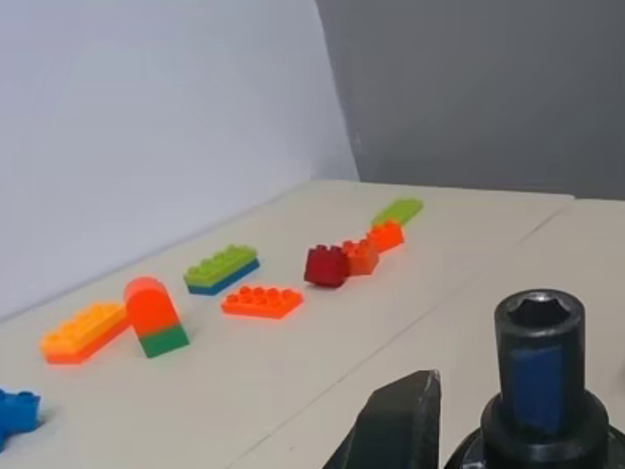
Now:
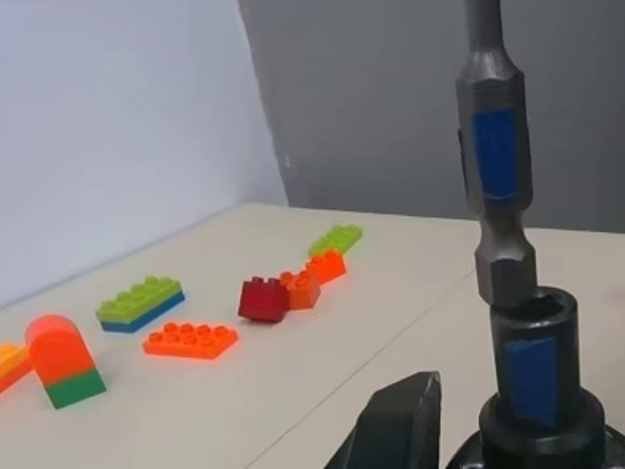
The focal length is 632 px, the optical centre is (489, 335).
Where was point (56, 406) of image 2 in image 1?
[148, 355]
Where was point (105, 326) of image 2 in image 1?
[191, 289]
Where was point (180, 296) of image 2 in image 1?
[255, 263]
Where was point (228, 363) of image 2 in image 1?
[292, 322]
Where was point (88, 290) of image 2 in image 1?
[178, 258]
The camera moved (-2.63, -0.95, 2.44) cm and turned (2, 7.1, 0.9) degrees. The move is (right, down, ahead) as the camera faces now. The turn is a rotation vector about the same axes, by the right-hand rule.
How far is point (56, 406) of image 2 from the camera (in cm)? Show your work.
In image 1: (148, 355)
Lens distortion: too large to triangulate
Estimated depth ≈ 37.9 cm
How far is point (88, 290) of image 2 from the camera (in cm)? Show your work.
In image 1: (178, 258)
Lens distortion: too large to triangulate
Estimated depth ≈ 55.9 cm
